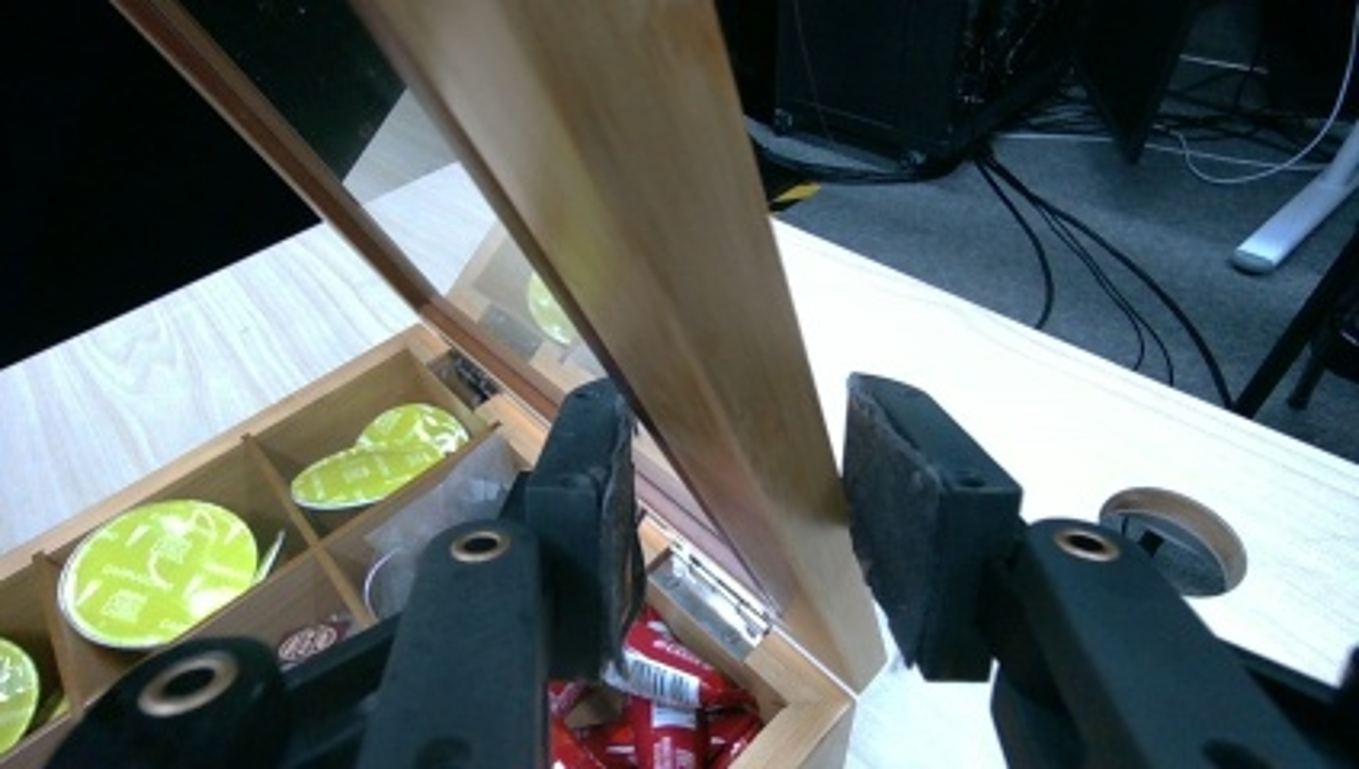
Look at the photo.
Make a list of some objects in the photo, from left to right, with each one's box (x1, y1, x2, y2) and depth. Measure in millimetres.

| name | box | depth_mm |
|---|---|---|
| green coffee pod | [58, 500, 256, 650] | 230 |
| green coffee pod | [292, 442, 442, 509] | 246 |
| green coffee pod | [356, 404, 471, 455] | 287 |
| red snack packet | [603, 606, 753, 708] | 188 |
| black cable | [750, 135, 958, 186] | 1663 |
| black computer tower | [772, 0, 1083, 160] | 1526 |

